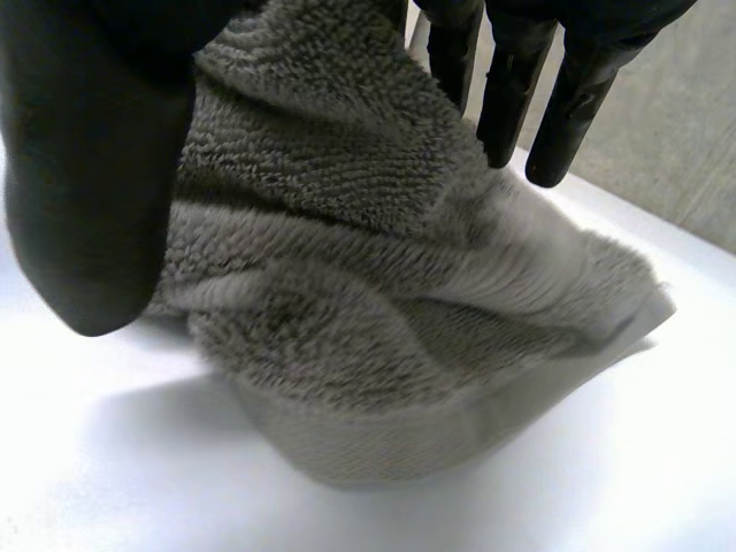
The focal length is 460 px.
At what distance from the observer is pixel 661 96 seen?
1.819ft

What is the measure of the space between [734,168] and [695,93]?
0.100m

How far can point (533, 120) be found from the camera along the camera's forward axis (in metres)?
0.688

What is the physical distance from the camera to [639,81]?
572 millimetres

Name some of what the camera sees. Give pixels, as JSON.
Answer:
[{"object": "towel", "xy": [380, 289]}]

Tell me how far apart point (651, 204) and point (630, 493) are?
466 mm

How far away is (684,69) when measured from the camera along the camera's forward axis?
1.751ft

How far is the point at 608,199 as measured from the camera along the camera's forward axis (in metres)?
0.581

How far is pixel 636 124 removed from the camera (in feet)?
1.900

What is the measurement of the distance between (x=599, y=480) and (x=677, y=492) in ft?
0.135

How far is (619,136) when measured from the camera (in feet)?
1.957

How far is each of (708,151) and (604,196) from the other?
118 mm

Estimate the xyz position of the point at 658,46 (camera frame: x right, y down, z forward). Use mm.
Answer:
(363, -278, 553)

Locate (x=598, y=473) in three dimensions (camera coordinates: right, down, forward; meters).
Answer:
(0.119, 0.102, 0.228)

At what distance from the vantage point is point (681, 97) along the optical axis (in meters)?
0.538
